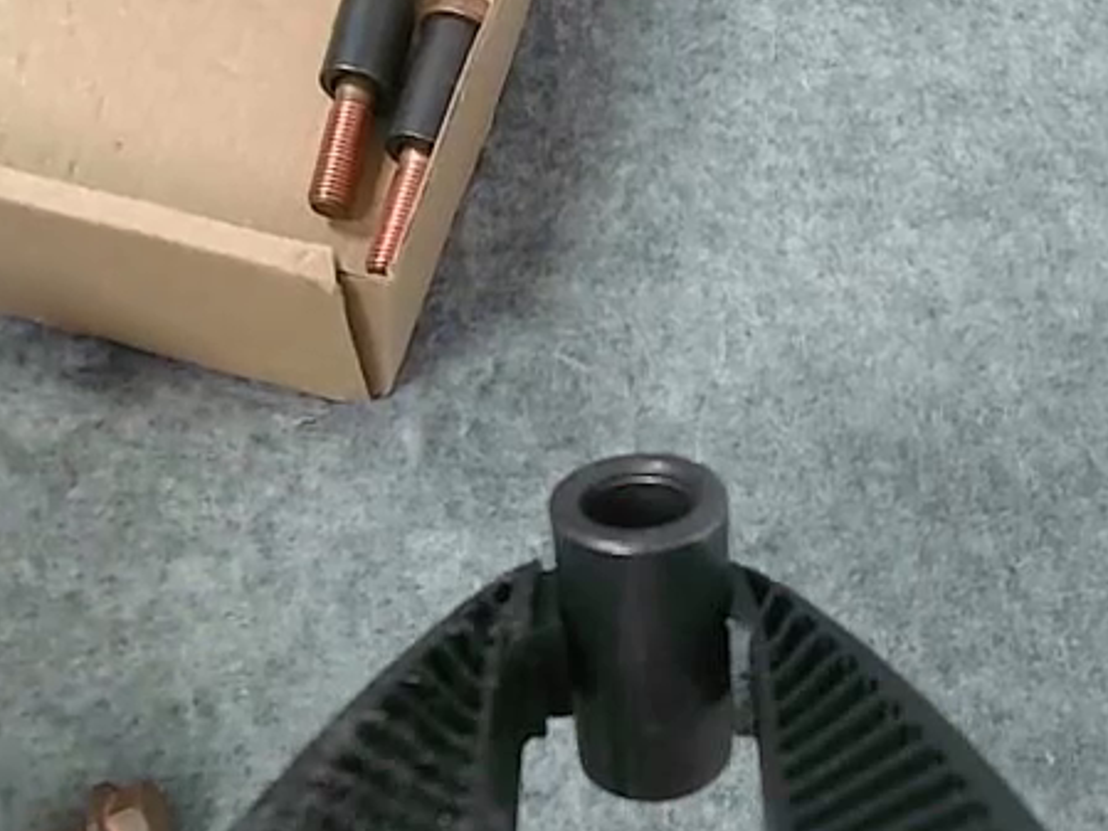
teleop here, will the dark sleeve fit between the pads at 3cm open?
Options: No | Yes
Yes
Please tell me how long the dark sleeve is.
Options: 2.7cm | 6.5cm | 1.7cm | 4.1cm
4.1cm
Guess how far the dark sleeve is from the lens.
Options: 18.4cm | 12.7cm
12.7cm
